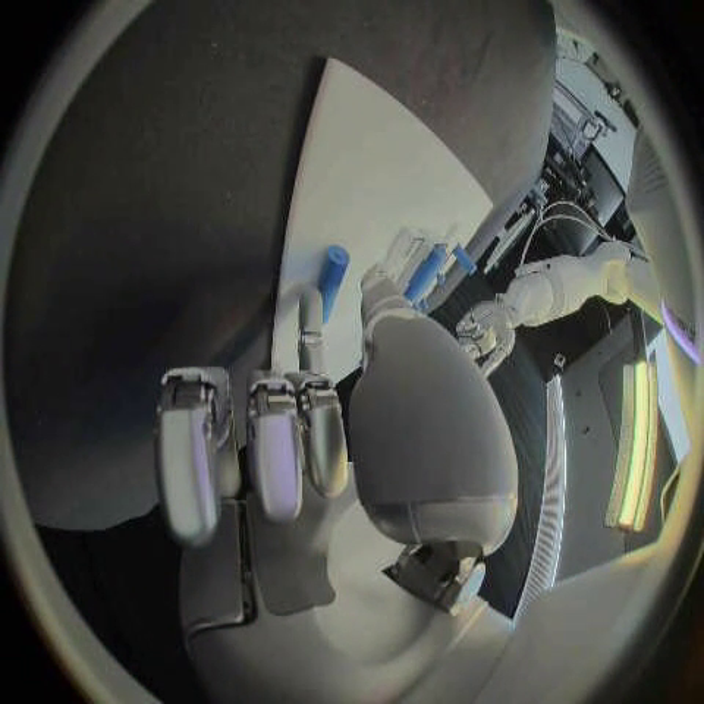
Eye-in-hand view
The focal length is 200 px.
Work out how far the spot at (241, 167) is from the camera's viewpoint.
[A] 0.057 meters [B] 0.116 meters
[A] 0.057 meters
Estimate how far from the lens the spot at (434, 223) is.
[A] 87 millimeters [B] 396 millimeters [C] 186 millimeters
[C] 186 millimeters
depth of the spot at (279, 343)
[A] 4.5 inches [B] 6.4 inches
[B] 6.4 inches
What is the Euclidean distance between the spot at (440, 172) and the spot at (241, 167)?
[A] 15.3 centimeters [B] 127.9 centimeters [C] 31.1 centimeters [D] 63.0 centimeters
[A] 15.3 centimeters
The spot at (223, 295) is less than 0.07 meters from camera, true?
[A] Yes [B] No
[B] No
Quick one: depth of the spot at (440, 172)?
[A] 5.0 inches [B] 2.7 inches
[A] 5.0 inches
